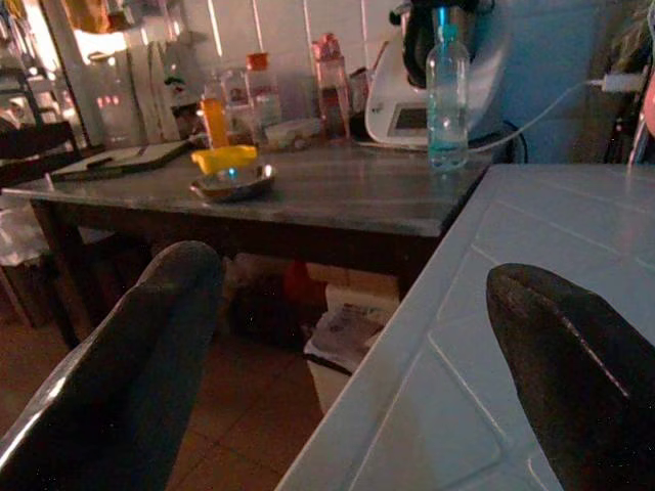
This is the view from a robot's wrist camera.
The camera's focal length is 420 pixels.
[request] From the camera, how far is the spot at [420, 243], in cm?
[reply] 50.0 cm.
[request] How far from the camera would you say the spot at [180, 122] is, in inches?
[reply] 53.4 in.
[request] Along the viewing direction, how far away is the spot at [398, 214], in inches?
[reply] 20.7 in.
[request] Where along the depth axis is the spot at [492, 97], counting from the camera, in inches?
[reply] 30.8 in.
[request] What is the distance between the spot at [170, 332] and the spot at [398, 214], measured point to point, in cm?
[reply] 47.4 cm.
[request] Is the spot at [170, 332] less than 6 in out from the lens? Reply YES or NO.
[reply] YES.
